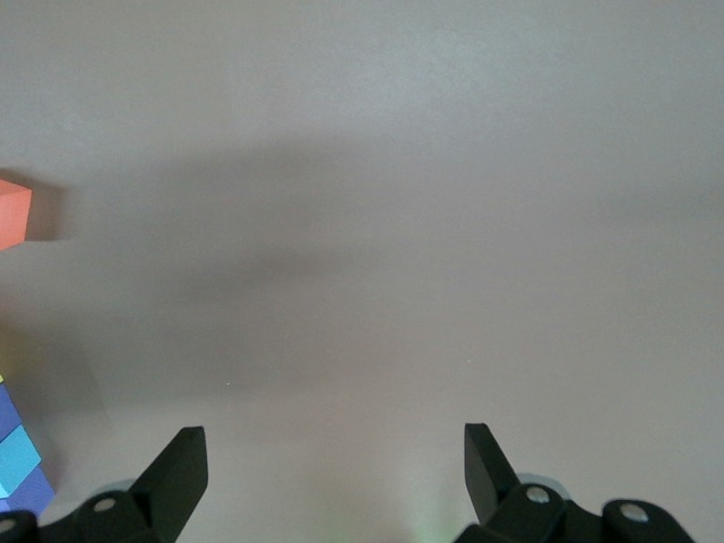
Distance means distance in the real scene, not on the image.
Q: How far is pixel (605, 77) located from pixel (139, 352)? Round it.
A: 61 centimeters
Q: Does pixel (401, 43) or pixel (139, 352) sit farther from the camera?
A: Pixel (139, 352)
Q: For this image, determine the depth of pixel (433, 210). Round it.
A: 49 centimeters
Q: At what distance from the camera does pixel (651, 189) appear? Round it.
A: 49 centimeters
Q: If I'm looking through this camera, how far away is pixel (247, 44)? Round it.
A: 43 centimeters
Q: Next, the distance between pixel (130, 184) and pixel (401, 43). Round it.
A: 32 centimeters
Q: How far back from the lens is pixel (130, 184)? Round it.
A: 47 centimeters
